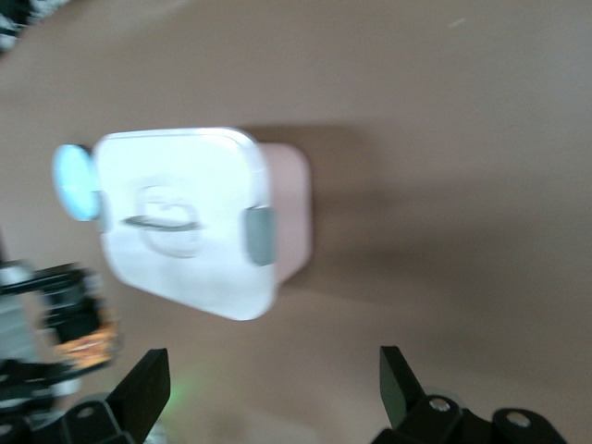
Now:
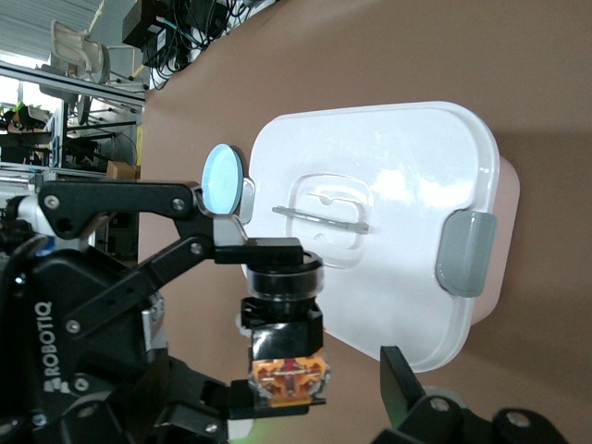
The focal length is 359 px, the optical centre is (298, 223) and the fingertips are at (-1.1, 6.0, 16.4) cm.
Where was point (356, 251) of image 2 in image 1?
[197, 242]
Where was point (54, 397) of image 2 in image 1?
out of view
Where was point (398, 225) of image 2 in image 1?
[217, 221]
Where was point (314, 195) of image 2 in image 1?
[155, 203]
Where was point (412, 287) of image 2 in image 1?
[235, 264]
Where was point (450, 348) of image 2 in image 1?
[266, 299]
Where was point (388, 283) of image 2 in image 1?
[222, 263]
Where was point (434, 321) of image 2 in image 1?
[252, 285]
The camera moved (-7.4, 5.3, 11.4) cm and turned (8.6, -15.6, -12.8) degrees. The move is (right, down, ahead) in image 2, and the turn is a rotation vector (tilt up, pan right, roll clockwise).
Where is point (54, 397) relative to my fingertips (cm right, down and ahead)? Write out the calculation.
Match in image 1: out of view, so can't triangulate
Depth ≈ 14.6 cm
Right of the camera = (x - centre x) × depth / focal length = (54 - 298) × 14.6 / 359 = -9.9 cm
Down from the camera = (y - centre y) × depth / focal length = (397 - 223) × 14.6 / 359 = 7.1 cm
From the fingertips = (right, down, depth) - fingertips = (-9.9, 7.1, 14.6) - (-1.1, 6.0, 16.4) = (-8.8, 1.1, -1.8) cm
Between the fingers? no
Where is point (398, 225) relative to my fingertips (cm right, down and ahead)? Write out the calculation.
Match in image 1: (217, 221)
Lens distortion: small
Corrected for the turn = (217, 221) rotated by (-8.6, 15.6, 12.8) degrees = (312, 268)
Disparity in x = 312 - 398 = -86 px
Pixels from centre = 312 - 298 = 14 px
Depth = (focal length × move right - pixels from centre × move ahead) / disparity = (359 × (-7.4) - 14 × 11.4) / (-86) = (-2656.6 - 159.6) / (-86) = -2816.2 / (-86) = 32.7 cm
Right of the camera = (x - centre x) × depth / focal length = (398 - 298) × 32.7 / 359 = 9.1 cm
Down from the camera = (y - centre y) × depth / focal length = (225 - 223) × 32.7 / 359 = 0.2 cm
From the fingertips = (right, down, depth) - fingertips = (9.1, 0.2, 32.7) - (-1.1, 6.0, 16.4) = (10.2, -5.8, 16.3) cm
Between the fingers? no
